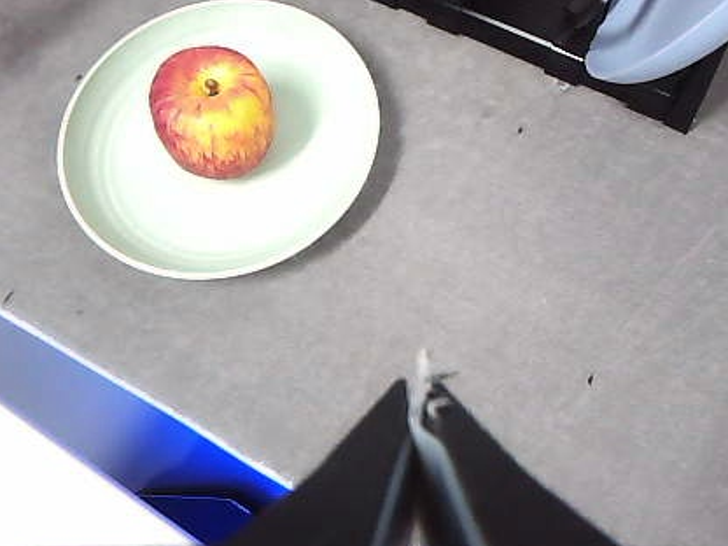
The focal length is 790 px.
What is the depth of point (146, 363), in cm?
45.7
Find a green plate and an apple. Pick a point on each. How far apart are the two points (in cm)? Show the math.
Green plate: at (182, 224), depth ≈ 48.3 cm
Apple: at (209, 97), depth ≈ 44.3 cm
Gap across the image ≈ 7.6 cm
Depth gap = 48.3 - 44.3 = 4.0 cm
Straight-line distance = √(gap across the image² + depth gap²) = √(7.6² + 4.0²) = 8.6 cm
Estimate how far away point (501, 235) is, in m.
0.476
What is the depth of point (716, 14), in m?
0.361
